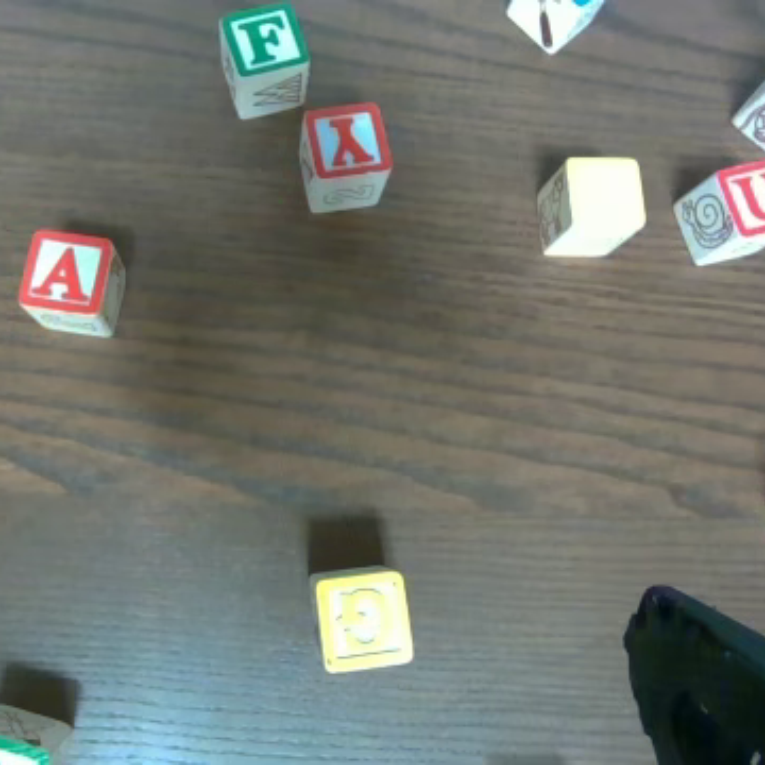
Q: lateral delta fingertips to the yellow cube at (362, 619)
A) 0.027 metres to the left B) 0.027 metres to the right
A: B) 0.027 metres to the right
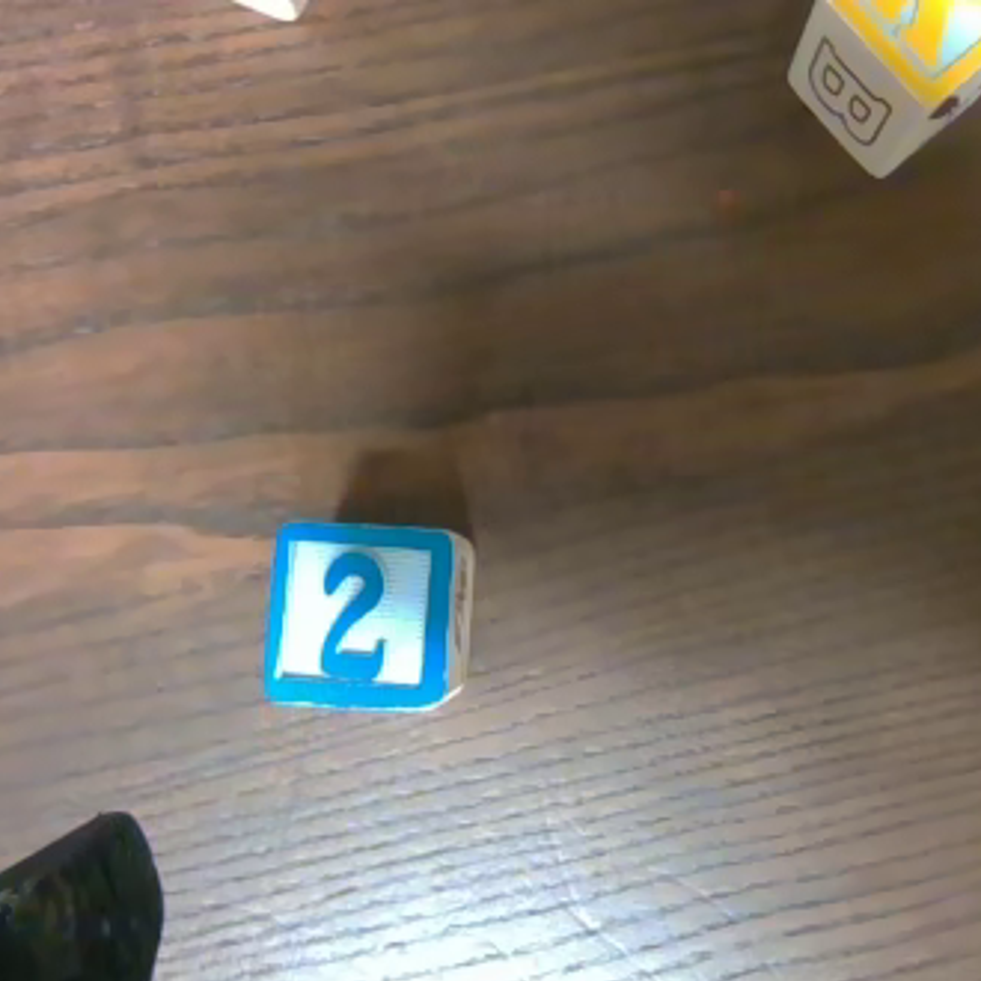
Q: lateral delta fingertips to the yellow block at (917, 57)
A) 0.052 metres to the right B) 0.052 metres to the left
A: A) 0.052 metres to the right
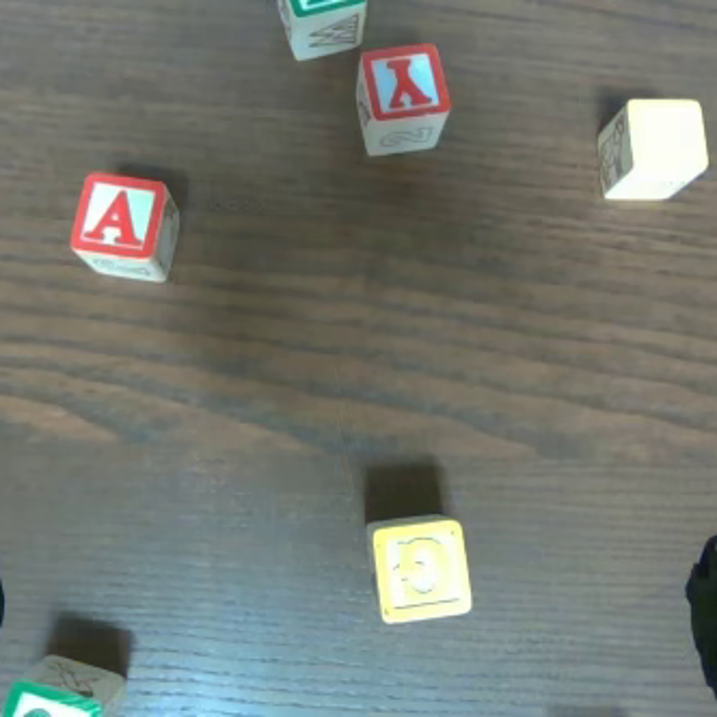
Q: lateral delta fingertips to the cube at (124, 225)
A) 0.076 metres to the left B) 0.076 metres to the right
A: A) 0.076 metres to the left
